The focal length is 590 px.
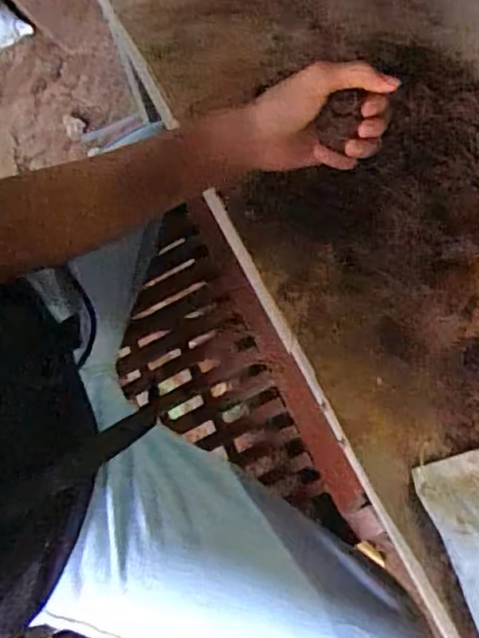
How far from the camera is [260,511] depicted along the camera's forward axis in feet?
1.879

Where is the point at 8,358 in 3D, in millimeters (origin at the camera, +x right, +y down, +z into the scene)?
(-189, 32, 518)

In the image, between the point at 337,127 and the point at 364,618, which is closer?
the point at 337,127

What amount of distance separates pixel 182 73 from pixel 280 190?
7.10 inches

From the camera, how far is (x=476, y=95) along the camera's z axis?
52.7cm

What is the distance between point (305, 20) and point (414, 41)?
4.39 inches

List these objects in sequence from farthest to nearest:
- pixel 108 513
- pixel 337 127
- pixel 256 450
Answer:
pixel 256 450 > pixel 108 513 > pixel 337 127

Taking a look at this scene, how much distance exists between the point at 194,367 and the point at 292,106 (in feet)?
1.108

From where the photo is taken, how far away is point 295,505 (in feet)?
1.965

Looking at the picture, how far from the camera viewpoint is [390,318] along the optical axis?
48.7 centimetres

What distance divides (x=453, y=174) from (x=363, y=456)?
25.5 centimetres

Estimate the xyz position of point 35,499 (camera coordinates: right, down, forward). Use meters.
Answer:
(-0.154, 0.138, 0.480)

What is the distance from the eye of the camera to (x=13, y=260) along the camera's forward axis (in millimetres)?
479

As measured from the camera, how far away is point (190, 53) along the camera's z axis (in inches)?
23.59

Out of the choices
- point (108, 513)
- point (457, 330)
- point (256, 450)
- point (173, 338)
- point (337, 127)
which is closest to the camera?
point (337, 127)

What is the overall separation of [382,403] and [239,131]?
0.239 metres

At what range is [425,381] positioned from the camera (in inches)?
18.45

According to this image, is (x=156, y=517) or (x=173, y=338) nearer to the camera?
(x=156, y=517)

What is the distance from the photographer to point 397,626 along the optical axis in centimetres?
54.4

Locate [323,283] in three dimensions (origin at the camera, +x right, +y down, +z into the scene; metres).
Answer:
(0.074, -0.031, 0.508)

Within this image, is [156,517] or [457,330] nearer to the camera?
[457,330]

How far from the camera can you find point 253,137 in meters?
0.446

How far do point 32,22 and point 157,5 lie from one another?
102.0cm
